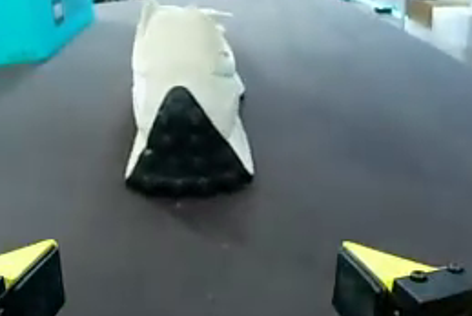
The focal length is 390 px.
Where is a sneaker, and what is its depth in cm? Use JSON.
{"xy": [188, 103], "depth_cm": 23.2}
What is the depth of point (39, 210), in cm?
25.3
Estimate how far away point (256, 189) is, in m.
0.264
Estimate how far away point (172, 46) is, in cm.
23.4
